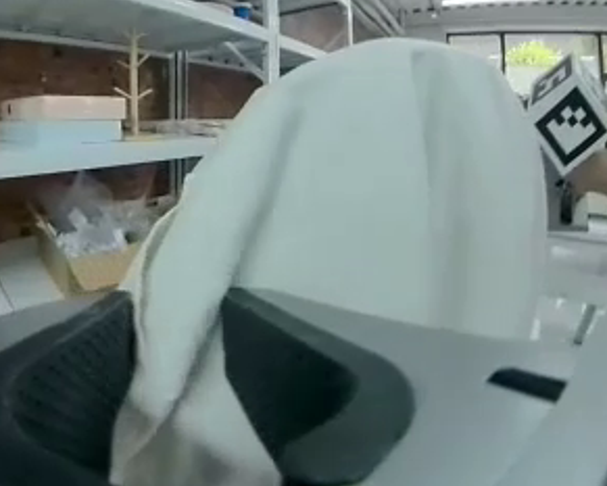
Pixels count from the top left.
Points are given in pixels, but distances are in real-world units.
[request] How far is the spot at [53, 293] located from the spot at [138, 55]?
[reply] Approximately 113.4 cm
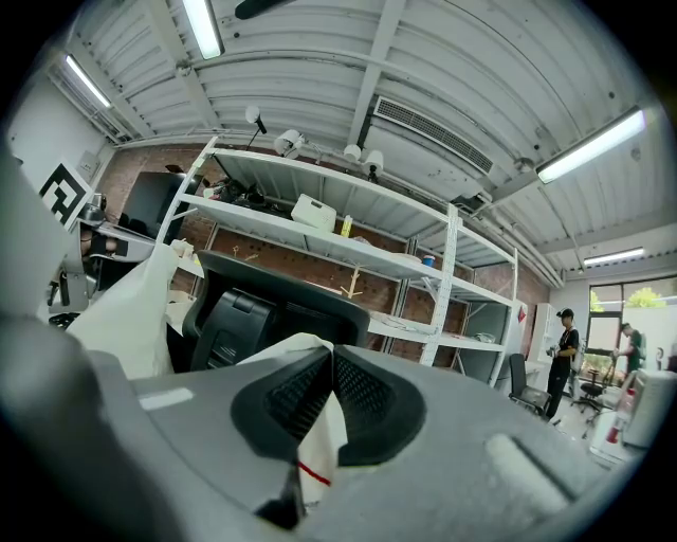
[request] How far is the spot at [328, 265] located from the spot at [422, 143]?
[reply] Approximately 145.1 cm
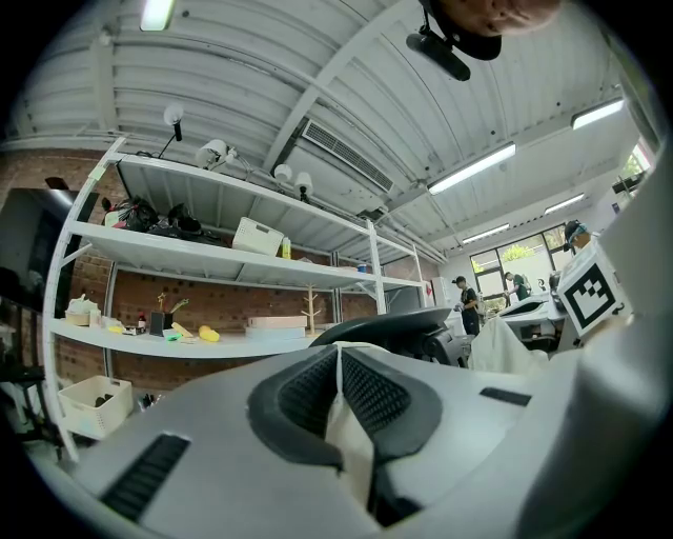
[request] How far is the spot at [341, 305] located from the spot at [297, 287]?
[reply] Approximately 51.9 cm
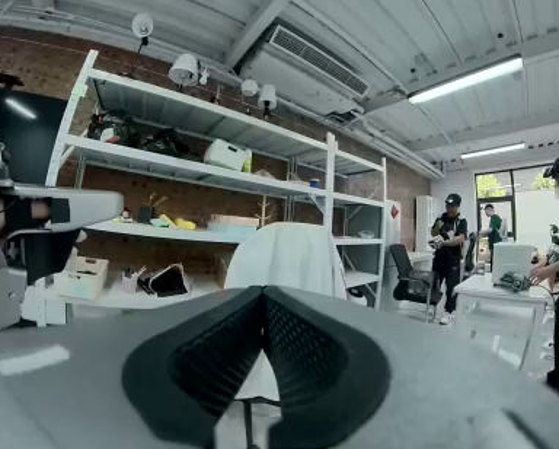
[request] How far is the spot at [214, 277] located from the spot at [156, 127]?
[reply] Approximately 137.5 cm
